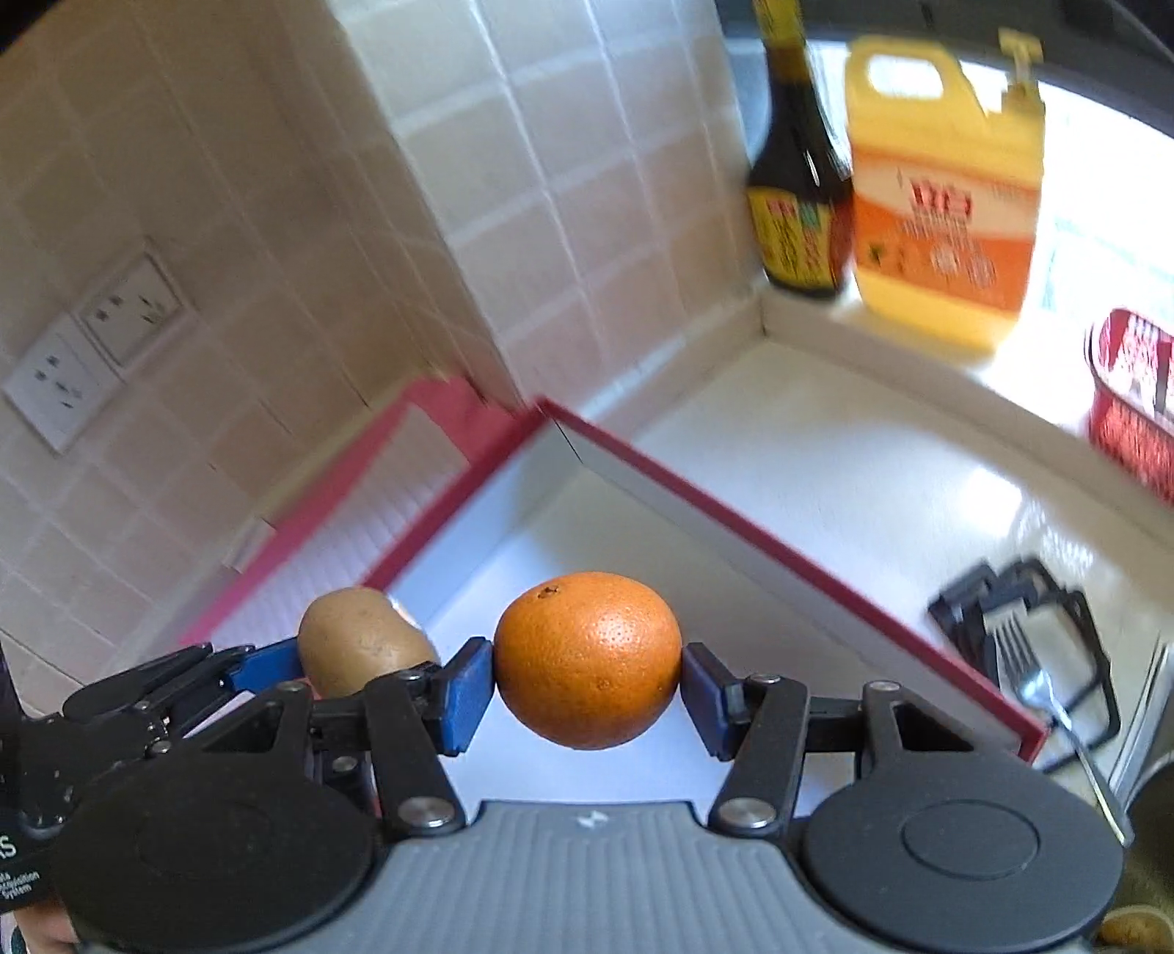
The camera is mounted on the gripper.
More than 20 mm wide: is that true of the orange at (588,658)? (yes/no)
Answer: Yes
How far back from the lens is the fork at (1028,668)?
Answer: ~226 mm
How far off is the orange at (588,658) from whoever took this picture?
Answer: ~121 mm
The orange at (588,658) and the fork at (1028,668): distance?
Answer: ~271 mm
